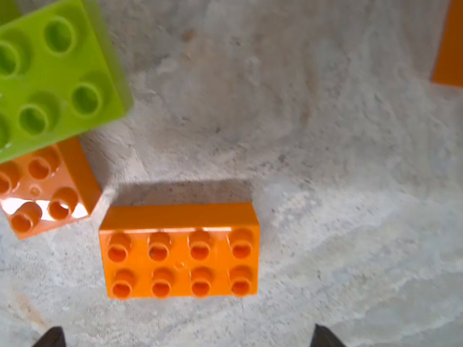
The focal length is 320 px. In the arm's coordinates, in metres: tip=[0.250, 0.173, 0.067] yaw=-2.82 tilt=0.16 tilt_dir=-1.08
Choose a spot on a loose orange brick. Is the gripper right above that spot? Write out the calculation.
Loose orange brick: at (179, 251)
Where the gripper would land: (189, 262)
Offset right in the picture ≈ -0.004 m
Offset up in the picture ≈ 0.003 m
Picture right, in the arm's axes = (cos(yaw), sin(yaw)) = (cos(-2.82), sin(-2.82)) = (-0.949, -0.316)
Picture up, in the arm's axes = (-sin(yaw), cos(yaw)) = (0.316, -0.949)
Move = offset right * picture right + offset up * picture up = -0.004 * (-0.949, -0.316) + 0.003 * (0.316, -0.949) = (0.005, -0.002) m
New position = tip + move = (0.250, 0.173) + (0.005, -0.002) = (0.255, 0.171) m
Distance to move = sqrt(0.005^2 + (-0.002)^2) = 0.005 m
Lined up (within 0.02 m)? 0.005 < 0.02, so yes
